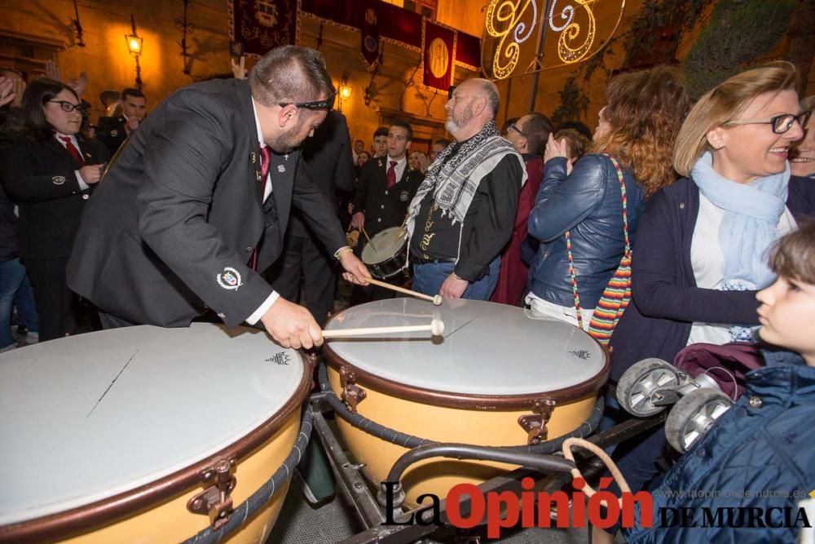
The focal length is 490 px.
| the timpani drum at [461, 384] camera depth (metres) | 1.0 |
| the man playing drum at [212, 205] camera depth (metres) | 1.3 |
| the black and white patterned scarf at [462, 174] camera depth (metres) | 1.9 |
| the light blue scarf at [745, 223] camera depth (metres) | 1.3 |
